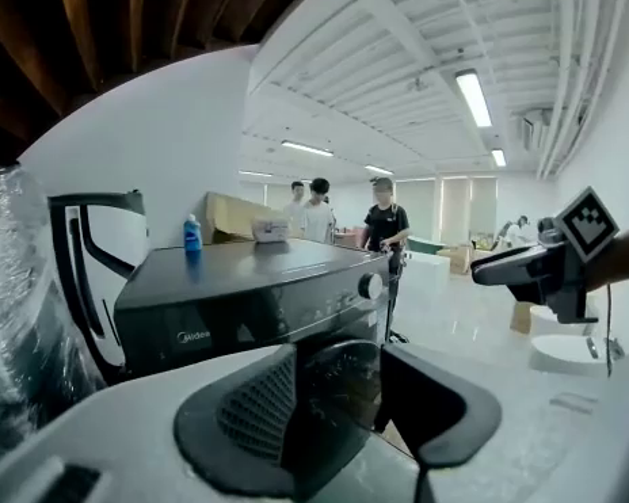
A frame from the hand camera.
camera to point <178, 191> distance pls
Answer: About 1.37 m.
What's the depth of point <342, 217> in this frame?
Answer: Close to 5.64 m.
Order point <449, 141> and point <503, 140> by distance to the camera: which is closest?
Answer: It looks like point <503, 140> is nearer.
